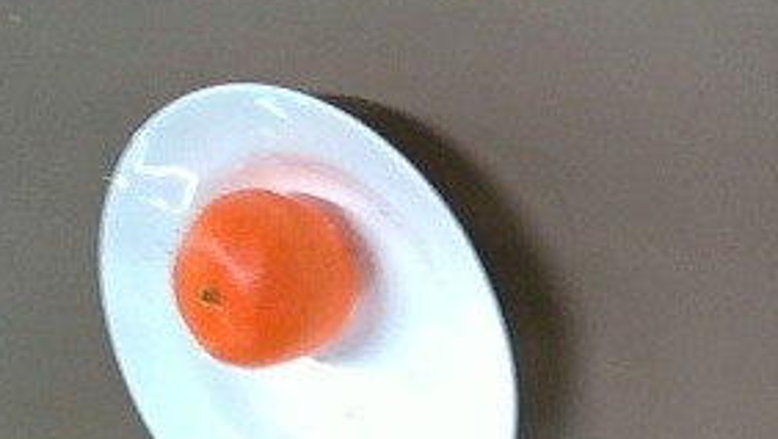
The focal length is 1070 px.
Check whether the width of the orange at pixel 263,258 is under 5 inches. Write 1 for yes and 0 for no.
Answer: 1
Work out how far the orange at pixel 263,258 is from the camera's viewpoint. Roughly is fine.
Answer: About 0.41 meters.
